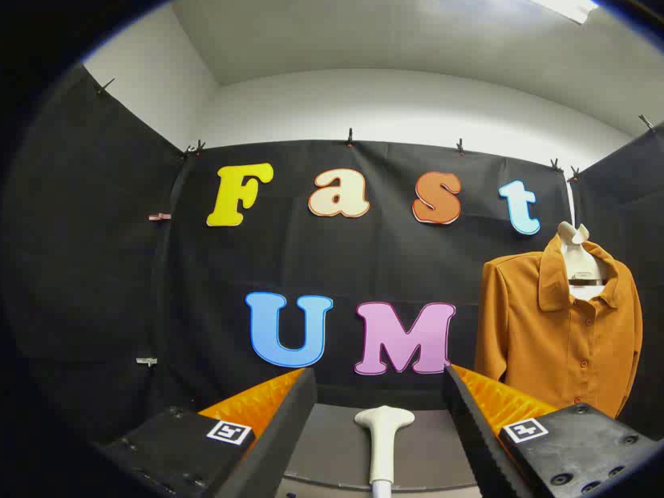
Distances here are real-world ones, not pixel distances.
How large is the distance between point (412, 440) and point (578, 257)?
539 mm

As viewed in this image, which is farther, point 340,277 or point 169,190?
point 169,190

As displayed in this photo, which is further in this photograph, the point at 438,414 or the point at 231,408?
the point at 438,414

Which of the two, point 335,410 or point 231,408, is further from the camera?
point 335,410

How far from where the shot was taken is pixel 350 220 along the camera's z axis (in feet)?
3.35

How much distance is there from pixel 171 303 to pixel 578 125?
312.3cm

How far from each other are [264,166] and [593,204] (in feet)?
5.38

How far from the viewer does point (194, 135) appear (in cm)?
155.9

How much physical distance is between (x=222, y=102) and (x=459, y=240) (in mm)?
2071

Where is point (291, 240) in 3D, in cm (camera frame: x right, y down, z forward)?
(-15.9, -3.6, 101.5)

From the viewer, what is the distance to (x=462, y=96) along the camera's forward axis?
4.440 ft

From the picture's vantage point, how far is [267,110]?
1518 mm

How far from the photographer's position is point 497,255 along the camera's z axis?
2.963ft

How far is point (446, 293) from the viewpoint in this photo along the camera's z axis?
884 millimetres

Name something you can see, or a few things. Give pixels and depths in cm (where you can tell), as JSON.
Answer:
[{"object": "grey bench", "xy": [335, 453], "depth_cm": 31.8}, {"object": "garment steamer", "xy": [384, 441], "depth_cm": 29.8}, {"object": "white hanger", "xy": [577, 261]}]

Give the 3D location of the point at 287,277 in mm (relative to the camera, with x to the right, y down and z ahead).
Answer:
(-170, 119, 976)

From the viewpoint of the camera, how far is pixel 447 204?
100.1 centimetres

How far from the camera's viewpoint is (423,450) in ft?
1.00
